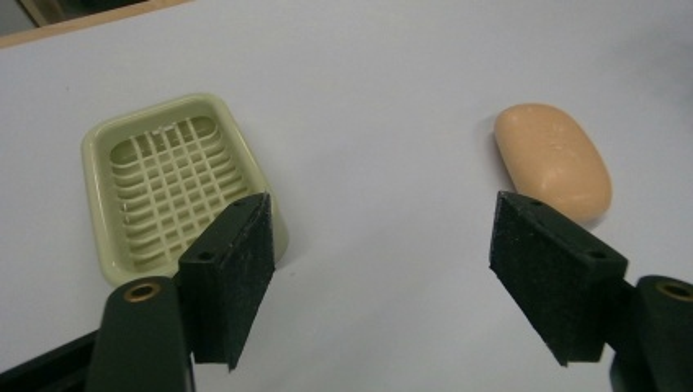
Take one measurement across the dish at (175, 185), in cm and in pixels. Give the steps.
Actual size ≈ 8.2 cm
Opposite edges: (92, 213), (253, 161)
Size in pixels = √((253 - 92)² + (213 - 161)²) = 169 px
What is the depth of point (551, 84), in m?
0.284
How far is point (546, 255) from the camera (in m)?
0.077
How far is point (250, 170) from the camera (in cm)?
18.9
